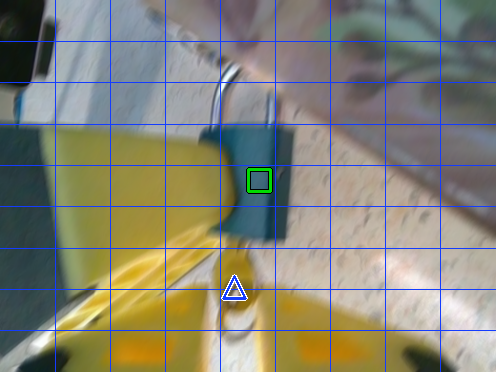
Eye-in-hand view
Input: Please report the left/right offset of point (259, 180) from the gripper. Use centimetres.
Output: Approximately 0.5 centimeters to the right.
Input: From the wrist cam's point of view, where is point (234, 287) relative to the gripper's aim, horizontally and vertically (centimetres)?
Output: Move 0.0 centimeters to the right and 0.5 centimeters up to align with point (234, 287).
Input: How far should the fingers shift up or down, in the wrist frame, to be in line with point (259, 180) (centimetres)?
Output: You need 2.9 centimeters up.
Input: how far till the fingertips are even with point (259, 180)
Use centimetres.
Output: 0.7 centimeters in the pointing direction.
